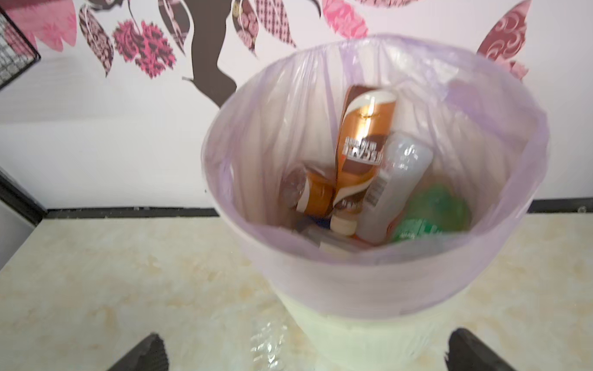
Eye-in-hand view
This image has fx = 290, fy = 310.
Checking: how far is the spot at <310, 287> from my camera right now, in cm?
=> 18.0 cm
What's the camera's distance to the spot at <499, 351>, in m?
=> 0.361 m
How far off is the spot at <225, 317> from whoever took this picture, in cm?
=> 46.2 cm
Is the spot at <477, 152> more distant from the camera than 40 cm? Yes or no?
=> no
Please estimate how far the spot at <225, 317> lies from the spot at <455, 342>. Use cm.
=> 42.9 cm
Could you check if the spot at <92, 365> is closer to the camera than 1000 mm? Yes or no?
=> yes
